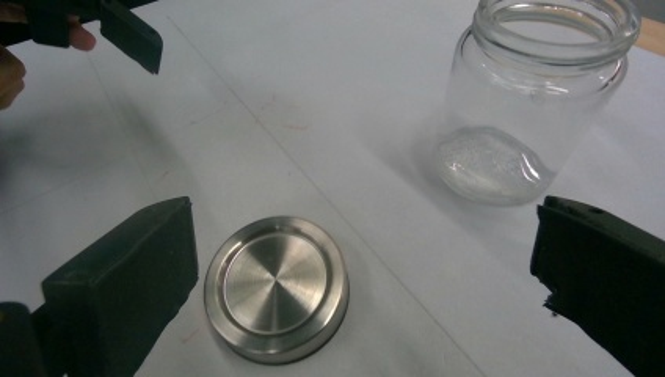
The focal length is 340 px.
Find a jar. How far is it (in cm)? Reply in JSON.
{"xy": [538, 102], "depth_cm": 15.5}
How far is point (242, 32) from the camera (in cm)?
35.3
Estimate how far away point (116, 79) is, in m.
0.317
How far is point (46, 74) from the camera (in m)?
0.328
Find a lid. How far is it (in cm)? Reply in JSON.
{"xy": [276, 288], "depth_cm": 16.7}
